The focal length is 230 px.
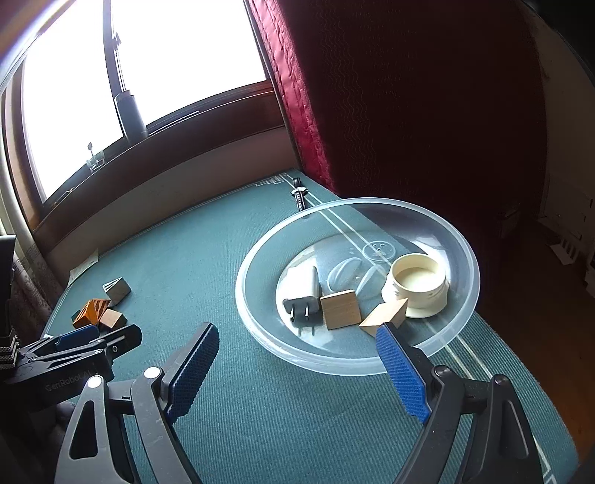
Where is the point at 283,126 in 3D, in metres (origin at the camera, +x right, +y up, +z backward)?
(-0.043, 0.373, -0.556)

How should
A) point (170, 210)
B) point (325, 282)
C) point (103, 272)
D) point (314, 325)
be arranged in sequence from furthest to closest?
point (170, 210) > point (103, 272) > point (325, 282) > point (314, 325)

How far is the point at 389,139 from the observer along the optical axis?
0.38 m

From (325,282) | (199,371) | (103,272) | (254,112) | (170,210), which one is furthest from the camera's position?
(170,210)

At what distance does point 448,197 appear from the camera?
0.49 metres

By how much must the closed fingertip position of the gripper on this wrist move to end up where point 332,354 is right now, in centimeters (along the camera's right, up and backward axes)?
(2.5, -3.6, -3.9)

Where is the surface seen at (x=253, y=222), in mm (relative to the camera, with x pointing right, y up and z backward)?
(-78, 66, -381)

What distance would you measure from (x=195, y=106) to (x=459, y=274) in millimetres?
753

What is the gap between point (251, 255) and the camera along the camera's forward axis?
244mm

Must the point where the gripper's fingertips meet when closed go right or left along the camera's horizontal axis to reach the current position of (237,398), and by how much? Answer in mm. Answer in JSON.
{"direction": "left", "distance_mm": 50}

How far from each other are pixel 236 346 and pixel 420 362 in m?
0.16

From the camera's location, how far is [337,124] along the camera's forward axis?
1.158ft

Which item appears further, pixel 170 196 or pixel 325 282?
pixel 170 196

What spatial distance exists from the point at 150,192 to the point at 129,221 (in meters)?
0.12

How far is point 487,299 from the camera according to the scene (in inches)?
24.94

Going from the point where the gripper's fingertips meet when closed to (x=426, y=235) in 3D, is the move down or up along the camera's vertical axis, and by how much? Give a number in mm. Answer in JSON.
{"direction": "up", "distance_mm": 67}

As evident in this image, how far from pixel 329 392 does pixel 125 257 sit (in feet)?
1.73

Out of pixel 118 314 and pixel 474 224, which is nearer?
pixel 118 314

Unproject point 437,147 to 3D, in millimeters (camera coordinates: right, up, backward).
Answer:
(322, 265, -413)

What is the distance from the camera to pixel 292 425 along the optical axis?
129mm

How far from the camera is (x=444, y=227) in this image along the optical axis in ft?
0.68

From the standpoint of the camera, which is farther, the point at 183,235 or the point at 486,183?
the point at 486,183

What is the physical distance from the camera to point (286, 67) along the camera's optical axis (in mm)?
344

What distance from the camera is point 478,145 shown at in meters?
0.44

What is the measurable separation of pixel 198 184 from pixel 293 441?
622mm

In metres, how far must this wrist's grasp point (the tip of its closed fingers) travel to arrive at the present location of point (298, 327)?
0.07

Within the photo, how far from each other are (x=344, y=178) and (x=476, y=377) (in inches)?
15.11
